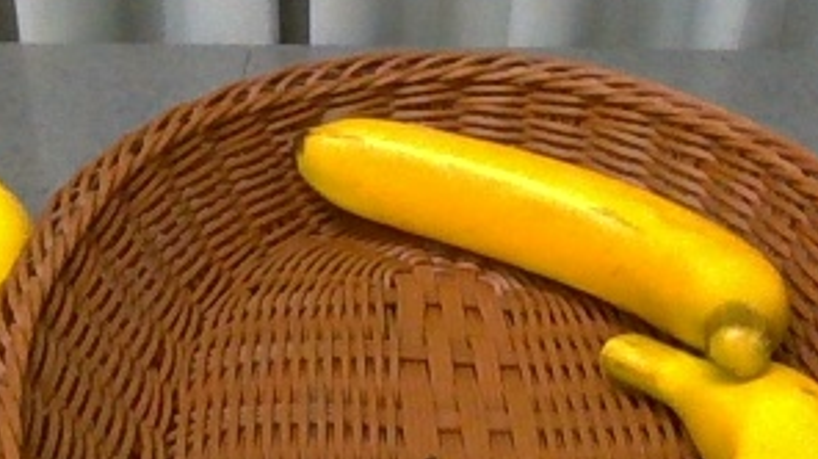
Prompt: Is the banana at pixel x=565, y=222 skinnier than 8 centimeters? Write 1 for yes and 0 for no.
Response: 1

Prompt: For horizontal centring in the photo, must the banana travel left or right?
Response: left

